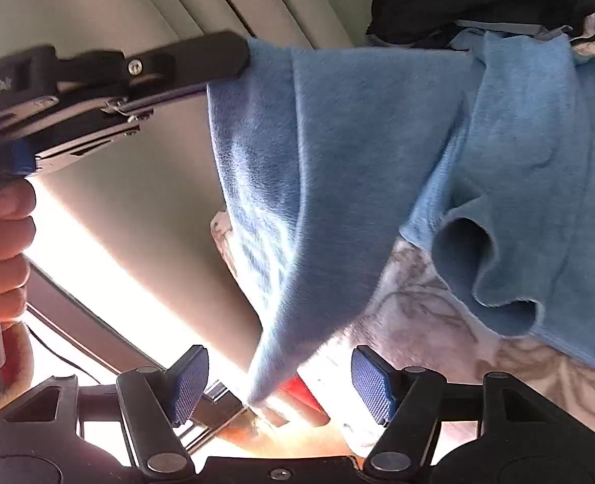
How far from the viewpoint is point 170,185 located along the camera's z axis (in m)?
0.444

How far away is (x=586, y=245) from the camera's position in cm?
17.1

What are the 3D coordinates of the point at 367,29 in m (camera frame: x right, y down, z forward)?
(0.114, -0.339, 0.537)

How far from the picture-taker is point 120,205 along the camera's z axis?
405 millimetres

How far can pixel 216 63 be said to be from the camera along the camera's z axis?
4.42 inches

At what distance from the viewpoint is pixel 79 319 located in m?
0.639

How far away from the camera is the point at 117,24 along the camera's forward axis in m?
0.323

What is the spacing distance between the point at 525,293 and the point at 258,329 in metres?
0.412

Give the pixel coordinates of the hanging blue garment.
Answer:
[327,162]

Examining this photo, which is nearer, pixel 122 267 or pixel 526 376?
pixel 526 376

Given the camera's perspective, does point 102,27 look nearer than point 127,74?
No

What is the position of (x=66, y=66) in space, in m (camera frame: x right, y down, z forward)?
(-0.065, -0.051, 0.086)

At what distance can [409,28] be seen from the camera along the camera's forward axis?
43.9cm

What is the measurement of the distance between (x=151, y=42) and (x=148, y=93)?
0.309 meters

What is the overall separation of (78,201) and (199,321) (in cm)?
21.8

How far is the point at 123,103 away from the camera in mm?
111

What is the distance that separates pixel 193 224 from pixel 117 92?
377 millimetres

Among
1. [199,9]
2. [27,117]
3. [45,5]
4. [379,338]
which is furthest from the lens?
[199,9]
